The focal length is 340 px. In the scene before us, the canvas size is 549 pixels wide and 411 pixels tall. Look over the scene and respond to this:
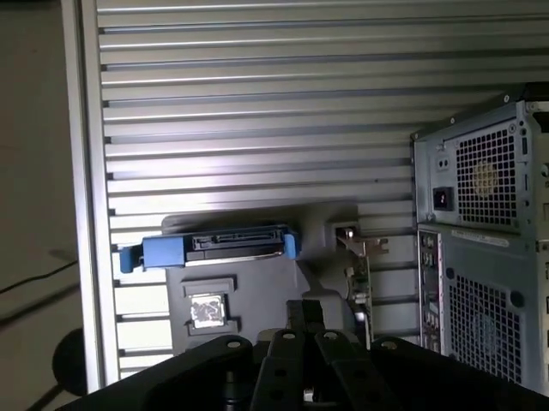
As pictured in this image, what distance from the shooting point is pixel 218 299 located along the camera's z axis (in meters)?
0.361

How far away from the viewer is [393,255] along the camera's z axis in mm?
386

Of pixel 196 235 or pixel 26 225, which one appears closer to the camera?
pixel 196 235

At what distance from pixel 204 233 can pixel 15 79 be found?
1.367m

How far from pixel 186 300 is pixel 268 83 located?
0.255m

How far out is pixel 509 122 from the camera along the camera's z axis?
247 mm

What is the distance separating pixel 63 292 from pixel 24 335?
215mm

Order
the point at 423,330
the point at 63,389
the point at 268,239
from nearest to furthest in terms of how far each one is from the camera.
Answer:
the point at 268,239, the point at 423,330, the point at 63,389

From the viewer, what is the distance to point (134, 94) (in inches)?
14.61

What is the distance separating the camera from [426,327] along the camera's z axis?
364mm

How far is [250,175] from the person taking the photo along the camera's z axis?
0.378 metres

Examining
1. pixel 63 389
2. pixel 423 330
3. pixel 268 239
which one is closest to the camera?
pixel 268 239

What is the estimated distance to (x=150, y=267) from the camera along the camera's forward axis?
0.715ft

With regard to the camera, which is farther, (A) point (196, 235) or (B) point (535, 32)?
(B) point (535, 32)

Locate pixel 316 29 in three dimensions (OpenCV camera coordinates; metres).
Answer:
(0.047, -0.200, 0.374)

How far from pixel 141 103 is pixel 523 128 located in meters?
0.350

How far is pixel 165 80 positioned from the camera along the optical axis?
14.63 inches

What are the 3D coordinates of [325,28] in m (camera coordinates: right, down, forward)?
(0.056, -0.201, 0.374)

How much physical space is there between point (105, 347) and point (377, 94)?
0.417 m

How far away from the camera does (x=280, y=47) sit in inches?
14.73

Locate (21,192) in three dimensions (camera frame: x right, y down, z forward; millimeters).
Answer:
(-900, -60, 1192)

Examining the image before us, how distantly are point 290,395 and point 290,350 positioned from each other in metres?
0.027

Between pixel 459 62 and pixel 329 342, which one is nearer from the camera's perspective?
pixel 329 342
